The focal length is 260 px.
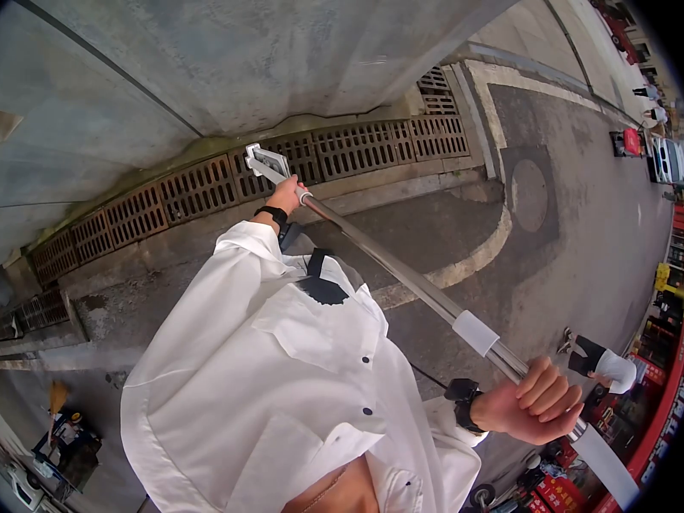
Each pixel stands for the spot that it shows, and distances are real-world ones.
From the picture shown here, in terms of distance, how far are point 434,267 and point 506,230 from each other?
0.840 meters

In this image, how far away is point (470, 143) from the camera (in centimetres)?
173.4

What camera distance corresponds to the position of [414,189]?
5.545 ft

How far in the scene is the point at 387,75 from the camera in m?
0.879

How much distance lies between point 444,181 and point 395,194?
42.2cm

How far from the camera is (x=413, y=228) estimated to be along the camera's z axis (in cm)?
175.5

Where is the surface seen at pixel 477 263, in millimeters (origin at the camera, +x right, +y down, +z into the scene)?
(1109, 57, 1928)

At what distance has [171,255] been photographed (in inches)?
51.87

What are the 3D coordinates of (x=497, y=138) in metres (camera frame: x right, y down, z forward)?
(1.364, -0.993, 1.788)

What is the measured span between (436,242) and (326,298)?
5.032 ft

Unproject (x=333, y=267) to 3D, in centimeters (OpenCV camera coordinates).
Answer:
(-2.1, 2.7, 64.5)

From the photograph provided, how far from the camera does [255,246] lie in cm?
38.7

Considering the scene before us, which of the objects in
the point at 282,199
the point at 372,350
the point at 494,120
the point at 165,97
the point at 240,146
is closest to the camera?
the point at 372,350

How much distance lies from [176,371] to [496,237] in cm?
229.8

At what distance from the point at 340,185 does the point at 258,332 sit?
4.578 ft

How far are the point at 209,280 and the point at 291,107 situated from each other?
48.77 inches

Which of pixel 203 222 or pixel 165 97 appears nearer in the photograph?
pixel 165 97

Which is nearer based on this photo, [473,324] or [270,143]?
[473,324]

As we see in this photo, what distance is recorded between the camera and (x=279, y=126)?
1366 millimetres

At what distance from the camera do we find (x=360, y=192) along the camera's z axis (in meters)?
1.617

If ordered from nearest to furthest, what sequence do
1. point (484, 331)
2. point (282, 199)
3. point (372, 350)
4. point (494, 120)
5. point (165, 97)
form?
point (484, 331), point (372, 350), point (282, 199), point (165, 97), point (494, 120)

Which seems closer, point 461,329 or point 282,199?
point 461,329

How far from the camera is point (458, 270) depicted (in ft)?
6.148
